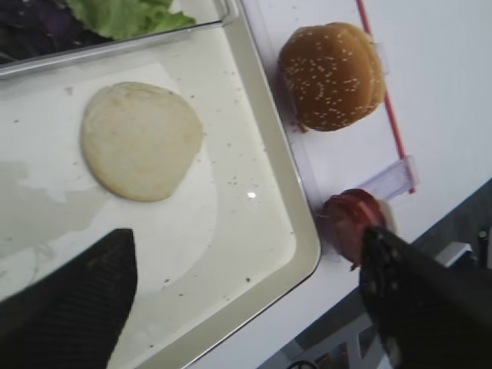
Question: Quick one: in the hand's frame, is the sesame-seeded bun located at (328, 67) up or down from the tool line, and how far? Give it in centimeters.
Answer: up by 3.5 cm

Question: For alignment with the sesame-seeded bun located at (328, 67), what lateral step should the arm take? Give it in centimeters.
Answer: right by 6.4 cm

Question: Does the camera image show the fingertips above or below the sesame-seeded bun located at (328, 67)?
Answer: below

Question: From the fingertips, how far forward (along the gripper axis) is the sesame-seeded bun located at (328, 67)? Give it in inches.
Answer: 7.7 in

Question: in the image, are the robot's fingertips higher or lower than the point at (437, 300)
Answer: higher

